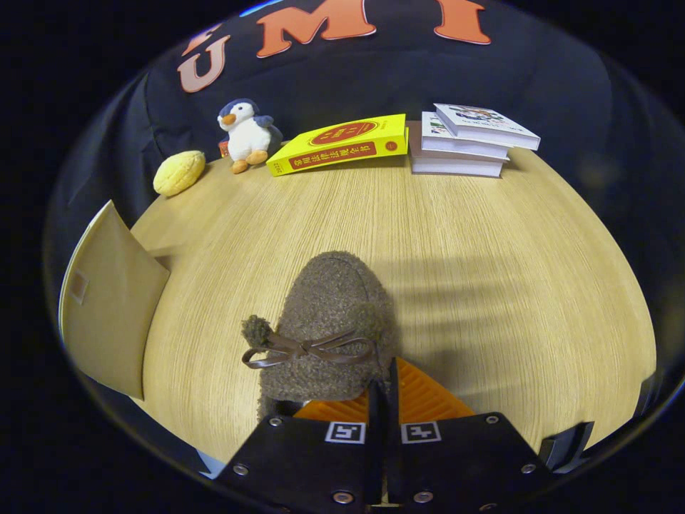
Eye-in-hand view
Distance of the yellow book at pixel (340, 145) relative to the penguin at pixel (246, 135)? A rough figure will do.
28 centimeters
Distance of pixel (280, 228) relative to the table at pixel (490, 249)? A rough figure will do.
26 centimeters
Distance of pixel (496, 333) relative to pixel (226, 338)? A rough figure will do.
26 centimeters
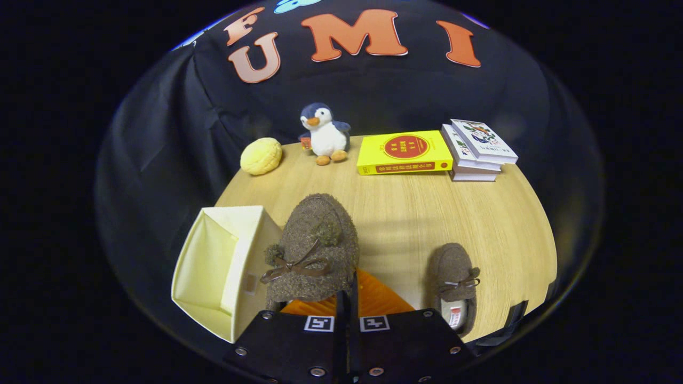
Distance of the table at pixel (405, 213) relative to the yellow bun-shaped toy at pixel (261, 156)? A rough figure will do.
51 centimeters
Distance of pixel (425, 234) relative to the plush penguin at pixel (324, 133)? A rough figure will do.
44 centimeters
Distance of pixel (373, 79) relative to the yellow book at pixel (404, 152)? A rough figure will do.
35 centimeters
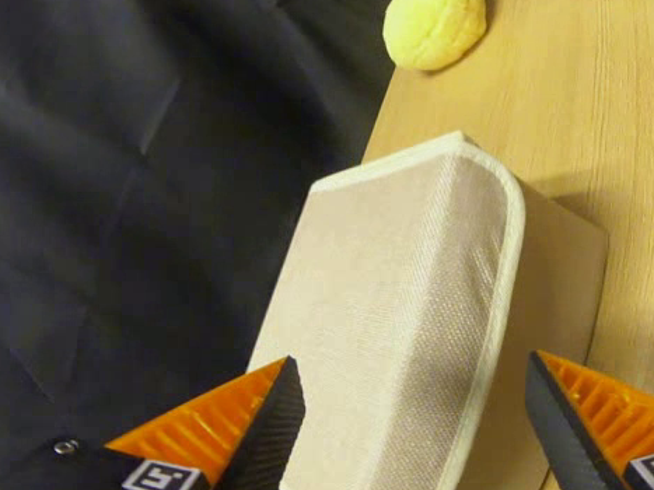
Distance of the beige fabric storage box at pixel (406, 326) relative to the yellow round bun-like toy at pixel (434, 17)? A rough figure will do.
49 centimeters
Distance of pixel (496, 419) relative to pixel (394, 450)? A rough figure will do.
6 centimeters
Distance of pixel (506, 238) relative to pixel (84, 52)? A rough figure will do.
99 centimeters
